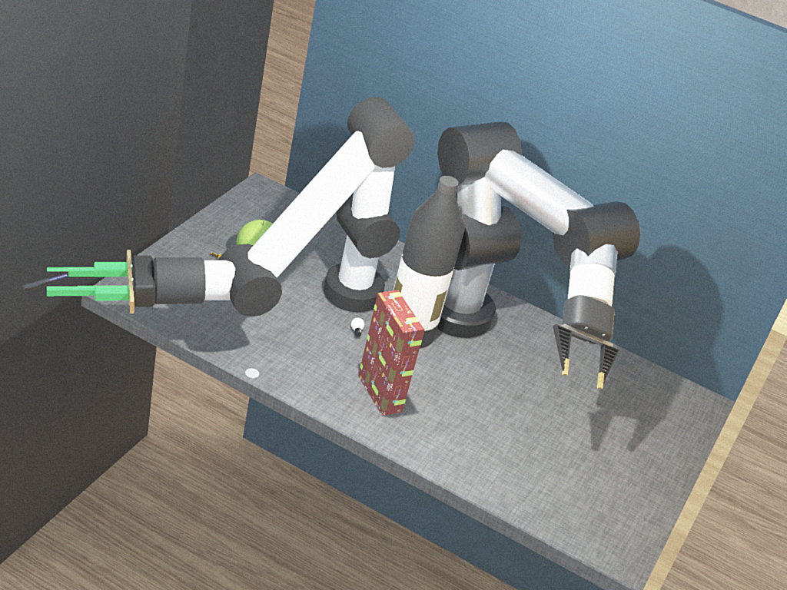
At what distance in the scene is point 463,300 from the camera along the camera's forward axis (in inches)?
83.36

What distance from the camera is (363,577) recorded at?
9.131 feet

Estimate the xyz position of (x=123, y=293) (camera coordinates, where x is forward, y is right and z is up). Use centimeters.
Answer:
(185.9, -40.6, 0.2)

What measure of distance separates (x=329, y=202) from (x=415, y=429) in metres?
0.380

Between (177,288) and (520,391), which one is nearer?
(177,288)

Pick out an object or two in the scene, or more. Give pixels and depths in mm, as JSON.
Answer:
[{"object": "bulb", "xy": [357, 326], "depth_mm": 2079}, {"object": "box", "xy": [390, 352], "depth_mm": 1886}]

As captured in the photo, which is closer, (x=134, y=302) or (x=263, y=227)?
(x=134, y=302)

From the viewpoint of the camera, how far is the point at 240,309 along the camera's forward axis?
1911mm

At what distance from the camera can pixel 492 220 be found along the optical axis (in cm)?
204.1

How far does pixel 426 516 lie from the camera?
9.426 ft

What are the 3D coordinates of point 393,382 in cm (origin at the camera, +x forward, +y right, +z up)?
(190.3, -0.1, -13.5)

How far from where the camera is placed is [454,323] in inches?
83.30

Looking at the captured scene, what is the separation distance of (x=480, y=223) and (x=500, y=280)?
432mm

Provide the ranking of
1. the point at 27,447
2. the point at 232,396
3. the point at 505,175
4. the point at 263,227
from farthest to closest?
the point at 232,396 → the point at 27,447 → the point at 263,227 → the point at 505,175

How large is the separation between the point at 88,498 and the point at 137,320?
3.096ft

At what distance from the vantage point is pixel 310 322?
2.091 metres

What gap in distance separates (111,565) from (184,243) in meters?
0.863

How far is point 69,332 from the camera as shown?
8.043 ft
